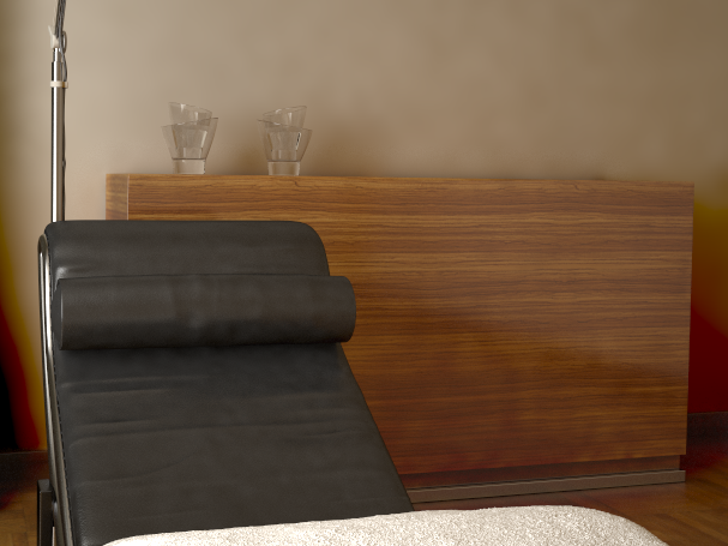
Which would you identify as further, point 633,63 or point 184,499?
point 633,63

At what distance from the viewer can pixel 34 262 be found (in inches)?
116

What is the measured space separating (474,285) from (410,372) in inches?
11.9

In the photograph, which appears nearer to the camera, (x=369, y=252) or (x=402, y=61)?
(x=369, y=252)

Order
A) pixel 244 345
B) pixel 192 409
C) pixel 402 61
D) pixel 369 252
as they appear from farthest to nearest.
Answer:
1. pixel 402 61
2. pixel 369 252
3. pixel 244 345
4. pixel 192 409

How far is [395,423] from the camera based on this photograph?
2.93 m

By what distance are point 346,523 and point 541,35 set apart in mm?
2573

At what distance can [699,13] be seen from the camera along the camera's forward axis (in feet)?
12.1

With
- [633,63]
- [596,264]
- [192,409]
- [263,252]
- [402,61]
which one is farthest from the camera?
[633,63]

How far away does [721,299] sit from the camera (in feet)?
12.6

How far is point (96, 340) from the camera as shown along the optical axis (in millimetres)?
1869

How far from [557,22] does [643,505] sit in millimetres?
1537

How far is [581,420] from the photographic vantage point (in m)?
3.14

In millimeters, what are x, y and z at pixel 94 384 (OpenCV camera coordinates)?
(-481, 199, 1865)

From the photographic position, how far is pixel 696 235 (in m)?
3.77

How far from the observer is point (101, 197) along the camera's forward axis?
119 inches

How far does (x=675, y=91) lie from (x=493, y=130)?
70cm

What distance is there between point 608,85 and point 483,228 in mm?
929

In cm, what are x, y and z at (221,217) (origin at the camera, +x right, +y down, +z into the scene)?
(-37, -14, 270)

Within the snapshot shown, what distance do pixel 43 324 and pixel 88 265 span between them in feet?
0.61

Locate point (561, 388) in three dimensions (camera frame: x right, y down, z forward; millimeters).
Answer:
(560, 326, 3107)

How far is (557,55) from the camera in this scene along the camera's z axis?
3513 millimetres

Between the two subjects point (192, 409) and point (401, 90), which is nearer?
point (192, 409)
